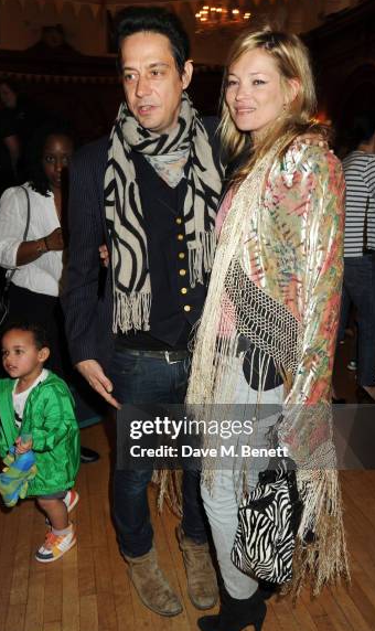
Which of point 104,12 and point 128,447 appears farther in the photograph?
point 104,12

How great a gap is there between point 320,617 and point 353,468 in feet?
3.49

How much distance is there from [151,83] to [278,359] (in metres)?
0.82

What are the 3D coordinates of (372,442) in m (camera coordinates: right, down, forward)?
(1.01, 0.70, 3.14)

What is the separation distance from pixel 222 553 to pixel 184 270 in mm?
854

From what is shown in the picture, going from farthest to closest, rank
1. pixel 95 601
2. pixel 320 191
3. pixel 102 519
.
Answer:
1. pixel 102 519
2. pixel 95 601
3. pixel 320 191

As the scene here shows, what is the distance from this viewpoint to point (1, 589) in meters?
2.05

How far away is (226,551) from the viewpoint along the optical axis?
5.63 ft

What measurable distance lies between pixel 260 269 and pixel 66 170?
1.35 metres

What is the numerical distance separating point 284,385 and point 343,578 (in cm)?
96

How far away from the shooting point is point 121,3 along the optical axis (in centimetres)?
1030

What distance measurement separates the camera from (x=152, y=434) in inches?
74.6

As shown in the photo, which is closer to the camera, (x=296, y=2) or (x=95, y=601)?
(x=95, y=601)

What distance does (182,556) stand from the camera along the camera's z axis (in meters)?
2.26

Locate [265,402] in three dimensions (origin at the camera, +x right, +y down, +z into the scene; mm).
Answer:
(214, 238, 1579)

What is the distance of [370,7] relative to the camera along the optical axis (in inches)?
278

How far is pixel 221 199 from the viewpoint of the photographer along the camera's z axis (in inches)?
66.0

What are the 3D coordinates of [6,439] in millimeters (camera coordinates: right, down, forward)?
(-714, 489, 2269)

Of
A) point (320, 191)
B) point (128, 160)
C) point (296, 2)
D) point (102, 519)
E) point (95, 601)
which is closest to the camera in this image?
point (320, 191)

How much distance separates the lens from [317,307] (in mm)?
1422

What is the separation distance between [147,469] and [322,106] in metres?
8.02

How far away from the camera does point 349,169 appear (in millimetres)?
3456
